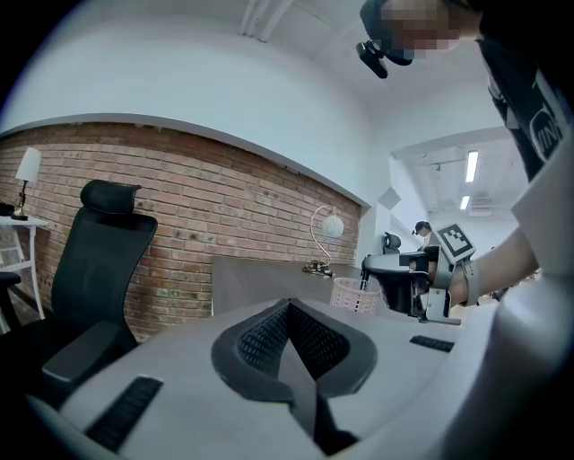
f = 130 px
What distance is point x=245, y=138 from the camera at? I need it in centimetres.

67.7 centimetres

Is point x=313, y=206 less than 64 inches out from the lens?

Yes

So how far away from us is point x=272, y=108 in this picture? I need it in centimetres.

75.2 centimetres

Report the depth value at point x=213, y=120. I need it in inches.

22.7 inches

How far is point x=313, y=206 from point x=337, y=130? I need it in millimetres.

803 millimetres

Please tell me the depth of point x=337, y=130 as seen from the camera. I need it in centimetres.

108.6 centimetres

